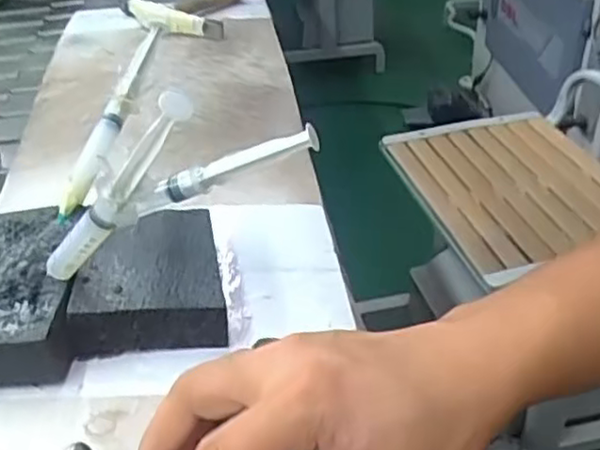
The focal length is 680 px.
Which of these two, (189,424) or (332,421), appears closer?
(332,421)

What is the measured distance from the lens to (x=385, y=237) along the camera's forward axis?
1425 mm

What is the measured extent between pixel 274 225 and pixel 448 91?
158.5cm

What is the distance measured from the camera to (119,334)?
0.379m

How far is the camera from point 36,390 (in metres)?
0.368

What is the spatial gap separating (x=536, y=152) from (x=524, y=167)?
0.052 m

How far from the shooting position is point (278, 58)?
27.87 inches

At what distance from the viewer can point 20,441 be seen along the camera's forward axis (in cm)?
34.8

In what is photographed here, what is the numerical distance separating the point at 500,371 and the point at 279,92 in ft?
1.404

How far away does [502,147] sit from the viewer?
105.7 centimetres

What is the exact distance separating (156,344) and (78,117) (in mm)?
320

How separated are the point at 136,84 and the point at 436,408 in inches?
12.53

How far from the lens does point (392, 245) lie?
1.420 m

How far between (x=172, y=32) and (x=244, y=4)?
0.392 ft

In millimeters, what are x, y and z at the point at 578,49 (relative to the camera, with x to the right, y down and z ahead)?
(582, -367, 1459)

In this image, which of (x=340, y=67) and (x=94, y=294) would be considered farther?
(x=340, y=67)

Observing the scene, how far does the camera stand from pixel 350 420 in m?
0.261

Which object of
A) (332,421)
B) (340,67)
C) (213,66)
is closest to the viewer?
(332,421)

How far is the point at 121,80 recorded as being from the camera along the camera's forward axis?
481 mm

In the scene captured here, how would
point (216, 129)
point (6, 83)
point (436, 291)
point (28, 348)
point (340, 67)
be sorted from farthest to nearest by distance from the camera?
point (340, 67) > point (436, 291) > point (6, 83) > point (216, 129) > point (28, 348)

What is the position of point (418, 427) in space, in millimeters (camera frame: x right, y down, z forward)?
(46, 79, 267)

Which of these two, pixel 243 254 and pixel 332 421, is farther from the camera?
pixel 243 254

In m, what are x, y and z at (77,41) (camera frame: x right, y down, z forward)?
(-0.259, -0.213, 0.785)
